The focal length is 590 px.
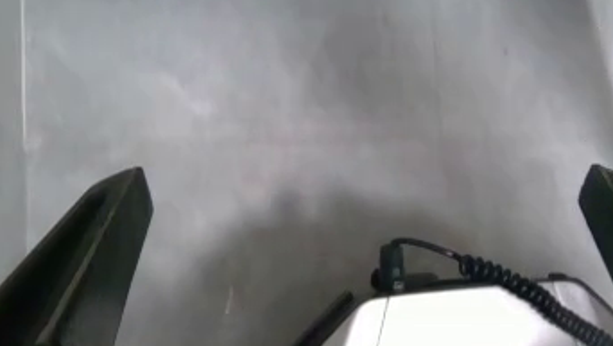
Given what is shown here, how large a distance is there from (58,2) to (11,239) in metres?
0.301

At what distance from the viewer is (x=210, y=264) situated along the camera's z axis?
2.496 feet

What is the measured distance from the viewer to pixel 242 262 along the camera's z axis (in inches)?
30.21

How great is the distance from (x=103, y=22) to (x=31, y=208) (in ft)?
0.823

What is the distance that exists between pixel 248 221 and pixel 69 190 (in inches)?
8.85

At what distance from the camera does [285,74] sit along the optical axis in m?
0.799

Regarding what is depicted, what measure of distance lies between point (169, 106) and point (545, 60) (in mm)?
552

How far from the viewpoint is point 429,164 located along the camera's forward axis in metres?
0.821

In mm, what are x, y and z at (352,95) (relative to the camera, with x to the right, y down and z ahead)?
(63, -106, 813)

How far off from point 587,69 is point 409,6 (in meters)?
0.294

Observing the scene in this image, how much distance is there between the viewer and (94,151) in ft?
2.442

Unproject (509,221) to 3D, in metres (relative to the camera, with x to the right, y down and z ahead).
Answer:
(0.295, 0.070, 0.833)

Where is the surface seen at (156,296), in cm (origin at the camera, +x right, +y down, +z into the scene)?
(-19.2, 15.9, 74.6)

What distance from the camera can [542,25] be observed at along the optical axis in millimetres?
877

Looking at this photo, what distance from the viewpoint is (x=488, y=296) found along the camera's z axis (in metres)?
0.532

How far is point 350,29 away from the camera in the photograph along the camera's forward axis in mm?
821

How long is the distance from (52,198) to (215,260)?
215 millimetres

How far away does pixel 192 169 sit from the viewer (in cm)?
76.4
